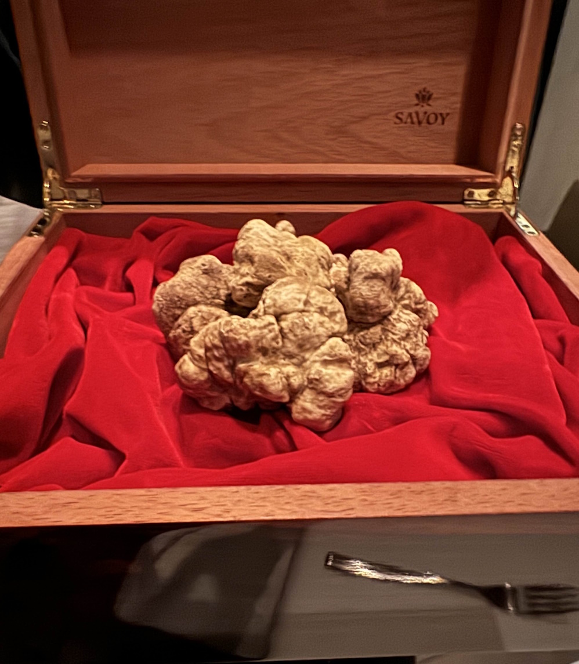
<question>How far should the jaws open to grab the box hinge seen at (56, 188)?</question>
<answer>1.6 inches</answer>
<question>What size is the engraved logo seen at (422, 111) along its longest edge?</question>
<answer>1.7 inches</answer>
<question>From this vantage point, how far off is the box hinge seen at (56, 188)?</question>
<answer>24.2 inches</answer>
<question>The white truffle, length end to end?</question>
<answer>6.3 inches</answer>
<question>Is it the engraved logo seen at (422, 111) or the white truffle that's farther from the camera?</question>
<answer>the engraved logo</answer>
